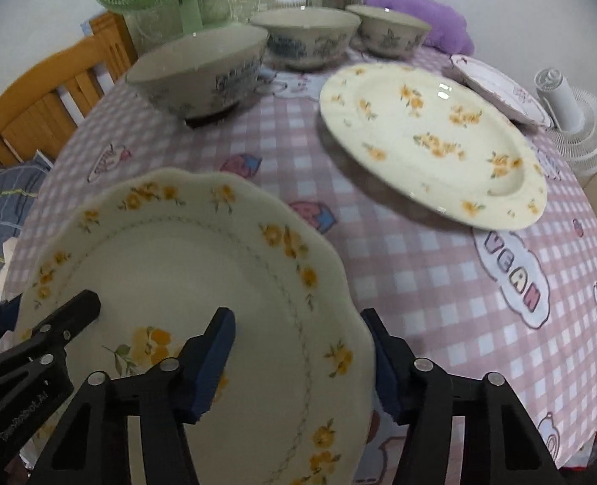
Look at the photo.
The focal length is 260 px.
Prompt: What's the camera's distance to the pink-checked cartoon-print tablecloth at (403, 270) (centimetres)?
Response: Looks like 14.1 centimetres.

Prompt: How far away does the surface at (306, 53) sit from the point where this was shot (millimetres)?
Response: Approximately 216 millimetres.

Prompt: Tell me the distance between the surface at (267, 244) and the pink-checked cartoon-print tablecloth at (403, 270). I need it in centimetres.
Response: ~7.9 centimetres

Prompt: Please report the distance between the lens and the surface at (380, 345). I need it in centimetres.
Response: The depth is 8.7 centimetres.

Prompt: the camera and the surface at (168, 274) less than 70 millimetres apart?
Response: No

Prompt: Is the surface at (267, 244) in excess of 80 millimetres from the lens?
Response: Yes

